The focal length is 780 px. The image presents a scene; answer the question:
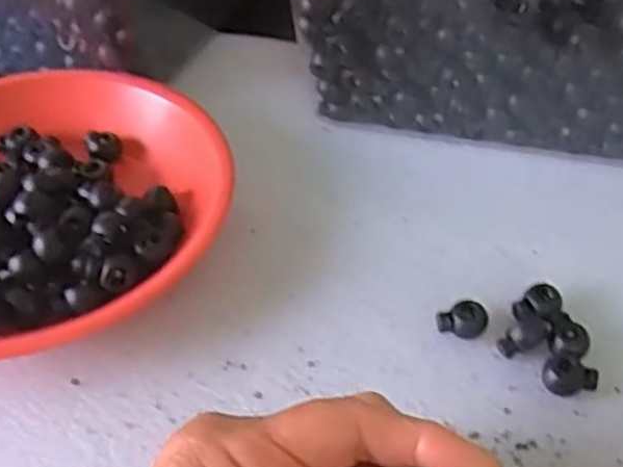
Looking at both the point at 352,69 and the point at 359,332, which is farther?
the point at 352,69

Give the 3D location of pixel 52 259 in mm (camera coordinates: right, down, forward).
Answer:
(-115, 12, 358)

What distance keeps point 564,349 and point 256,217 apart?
165mm

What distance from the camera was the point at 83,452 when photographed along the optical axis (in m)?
0.315

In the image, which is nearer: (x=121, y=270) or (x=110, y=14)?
(x=121, y=270)

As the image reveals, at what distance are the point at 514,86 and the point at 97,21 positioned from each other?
8.99 inches

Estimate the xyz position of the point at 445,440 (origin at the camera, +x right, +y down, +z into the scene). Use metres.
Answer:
(0.042, 0.065, 0.244)

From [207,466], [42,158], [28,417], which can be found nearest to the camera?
[207,466]

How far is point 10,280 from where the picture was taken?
360mm

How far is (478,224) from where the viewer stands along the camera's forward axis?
0.398 m

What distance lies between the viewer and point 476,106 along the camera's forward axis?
422 millimetres

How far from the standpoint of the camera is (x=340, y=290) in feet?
1.207

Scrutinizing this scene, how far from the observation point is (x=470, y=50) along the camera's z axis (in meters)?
0.396

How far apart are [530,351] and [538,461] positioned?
5.0 centimetres

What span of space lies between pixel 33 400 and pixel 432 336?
172 mm

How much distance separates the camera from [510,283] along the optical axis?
368 millimetres

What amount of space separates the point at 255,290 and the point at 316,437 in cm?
13.9

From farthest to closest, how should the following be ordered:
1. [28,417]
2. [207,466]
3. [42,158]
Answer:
[42,158], [28,417], [207,466]

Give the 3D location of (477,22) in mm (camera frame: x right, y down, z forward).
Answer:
(82, -104, 383)

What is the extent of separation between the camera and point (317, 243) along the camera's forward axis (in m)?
0.389

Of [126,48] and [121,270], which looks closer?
[121,270]

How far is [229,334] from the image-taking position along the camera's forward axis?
1.162ft

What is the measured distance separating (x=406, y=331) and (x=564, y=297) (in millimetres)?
76
